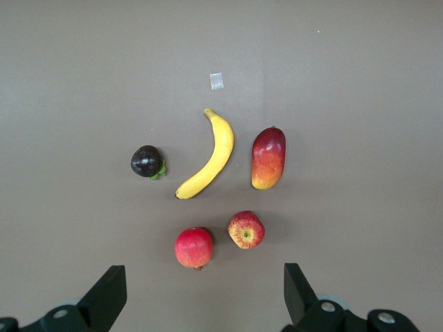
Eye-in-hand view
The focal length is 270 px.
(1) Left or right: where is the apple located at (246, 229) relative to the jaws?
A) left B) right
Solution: B) right
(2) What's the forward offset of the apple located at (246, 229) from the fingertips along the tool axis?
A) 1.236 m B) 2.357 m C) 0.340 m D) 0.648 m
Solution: C) 0.340 m
